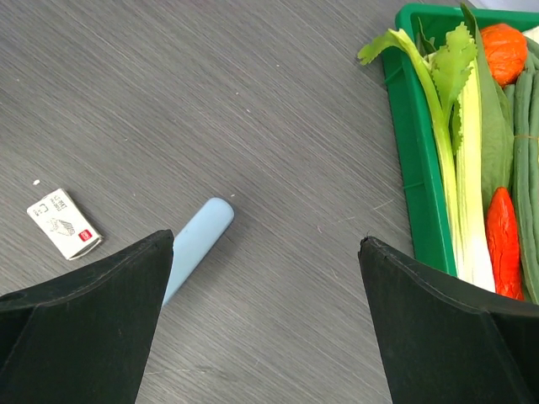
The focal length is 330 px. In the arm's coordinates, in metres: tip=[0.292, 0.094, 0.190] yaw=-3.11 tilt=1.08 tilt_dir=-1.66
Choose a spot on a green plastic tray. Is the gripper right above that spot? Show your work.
Green plastic tray: at (422, 180)
Where the gripper would land: (225, 254)
Offset right in the picture ≈ 0.191 m
Offset up in the picture ≈ 0.075 m
Picture right, in the arm's axes = (cos(yaw), sin(yaw)) = (cos(-3.11), sin(-3.11)) = (-1.000, -0.032)
Picture up, in the arm's axes = (-sin(yaw), cos(yaw)) = (0.032, -1.000)
Move = offset right × picture right + offset up × picture up = 0.191 × (-1.000, -0.032) + 0.075 × (0.032, -1.000) = (-0.189, -0.081) m
Goal = tip + move = (0.292, 0.094) + (-0.189, -0.081) = (0.103, 0.013) m
Distance to move = √((-0.189)² + (-0.081)²) = 0.206 m
Lined up (within 0.02 m)? 0.206 ≥ 0.02, so no
